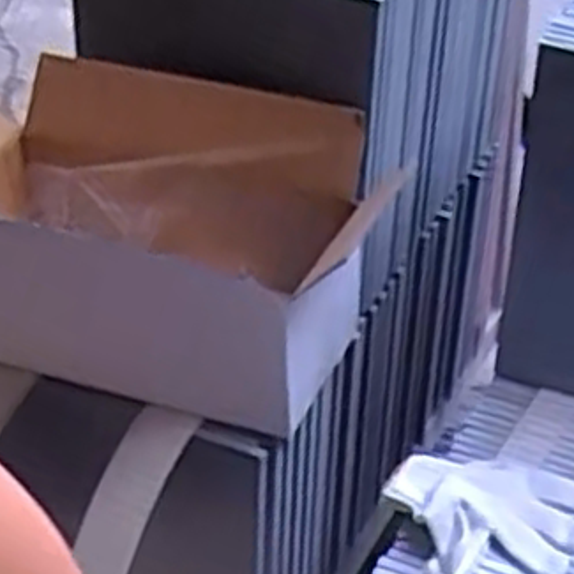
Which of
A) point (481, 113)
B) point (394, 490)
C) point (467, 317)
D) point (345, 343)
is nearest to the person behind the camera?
point (394, 490)

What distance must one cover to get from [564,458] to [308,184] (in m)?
0.325

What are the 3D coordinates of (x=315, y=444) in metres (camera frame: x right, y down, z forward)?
(0.027, 0.150, 1.144)

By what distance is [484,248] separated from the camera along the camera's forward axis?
1463 millimetres

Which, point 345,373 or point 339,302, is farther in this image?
point 345,373

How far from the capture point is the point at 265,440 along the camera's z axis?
40.99 inches

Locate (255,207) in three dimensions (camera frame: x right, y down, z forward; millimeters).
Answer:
(-27, -68, 1070)

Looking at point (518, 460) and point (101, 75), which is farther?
point (101, 75)

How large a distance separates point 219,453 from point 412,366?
407mm

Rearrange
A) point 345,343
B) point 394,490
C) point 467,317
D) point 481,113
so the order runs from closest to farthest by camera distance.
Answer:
point 394,490
point 345,343
point 481,113
point 467,317

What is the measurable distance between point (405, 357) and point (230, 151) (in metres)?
0.403

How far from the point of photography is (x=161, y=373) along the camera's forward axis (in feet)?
3.422

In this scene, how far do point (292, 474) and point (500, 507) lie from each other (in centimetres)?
22.2

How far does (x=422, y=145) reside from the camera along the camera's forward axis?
43.74 inches

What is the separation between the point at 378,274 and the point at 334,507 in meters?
0.282

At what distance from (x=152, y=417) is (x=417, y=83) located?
389 mm

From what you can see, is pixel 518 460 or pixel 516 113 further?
pixel 516 113

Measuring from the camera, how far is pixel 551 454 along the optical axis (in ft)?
3.343

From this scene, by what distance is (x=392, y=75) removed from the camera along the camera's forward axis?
3.464 feet

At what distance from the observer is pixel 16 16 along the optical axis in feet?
9.425

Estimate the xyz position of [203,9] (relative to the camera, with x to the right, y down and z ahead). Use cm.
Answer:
(-7.4, -25.3, 115.1)

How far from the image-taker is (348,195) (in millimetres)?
1050

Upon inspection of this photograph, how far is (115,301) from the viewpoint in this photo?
3.278 ft
